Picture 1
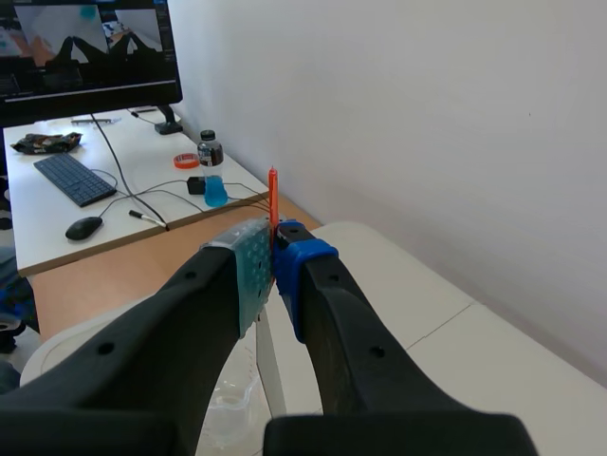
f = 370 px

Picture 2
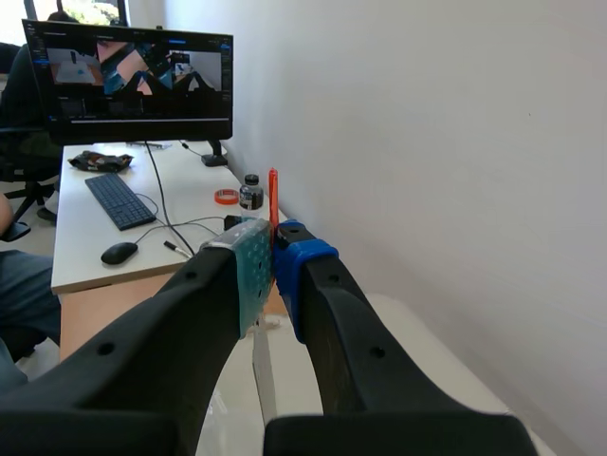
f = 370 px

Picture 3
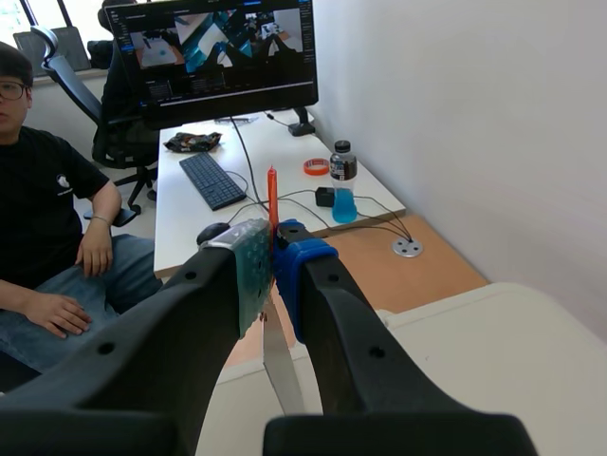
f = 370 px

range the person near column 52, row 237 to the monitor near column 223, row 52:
0.771 m
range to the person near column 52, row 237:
1.085 m
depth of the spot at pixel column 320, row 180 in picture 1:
1.023 m
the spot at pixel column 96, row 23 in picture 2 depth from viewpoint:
1.117 m
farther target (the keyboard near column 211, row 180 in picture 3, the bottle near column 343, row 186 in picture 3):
the keyboard
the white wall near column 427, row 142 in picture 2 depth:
0.743 m
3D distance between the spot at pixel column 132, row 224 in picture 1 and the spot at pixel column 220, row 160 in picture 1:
0.306 m
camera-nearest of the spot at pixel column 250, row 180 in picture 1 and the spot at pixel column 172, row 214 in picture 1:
the spot at pixel column 172, row 214 in picture 1
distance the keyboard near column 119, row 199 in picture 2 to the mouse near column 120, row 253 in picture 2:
0.346 m
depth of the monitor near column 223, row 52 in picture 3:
1.183 m
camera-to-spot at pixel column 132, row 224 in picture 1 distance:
1.034 m
